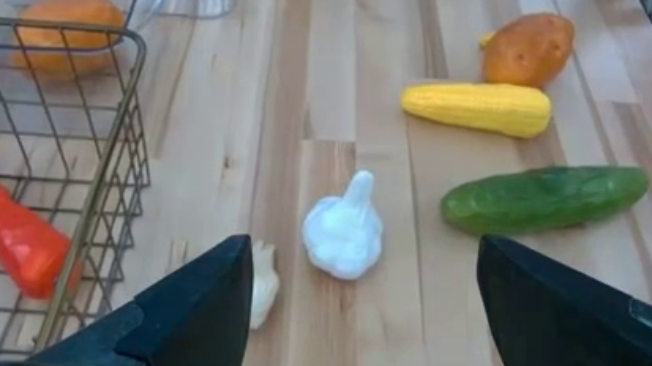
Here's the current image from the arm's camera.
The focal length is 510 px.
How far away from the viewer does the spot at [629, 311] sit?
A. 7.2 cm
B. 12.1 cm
A

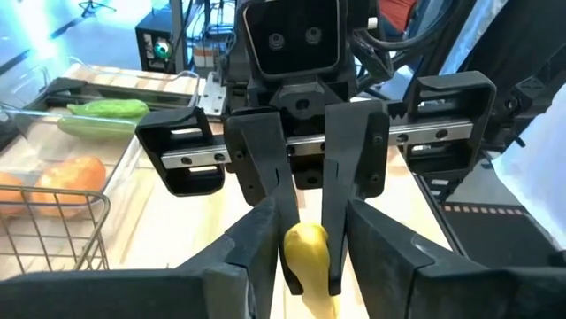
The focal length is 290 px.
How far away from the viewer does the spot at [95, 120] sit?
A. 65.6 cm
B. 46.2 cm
B

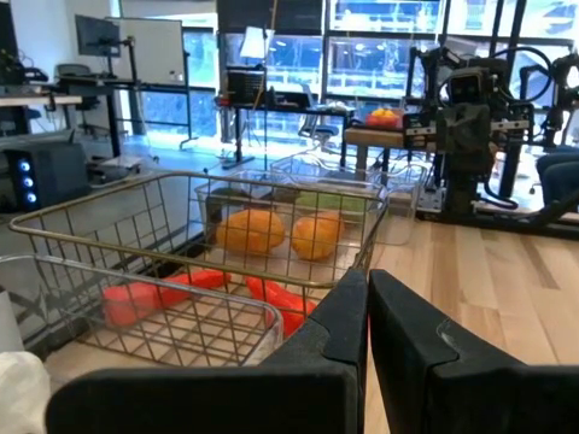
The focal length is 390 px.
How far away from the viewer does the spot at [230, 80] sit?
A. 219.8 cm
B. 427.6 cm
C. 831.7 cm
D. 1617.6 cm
B

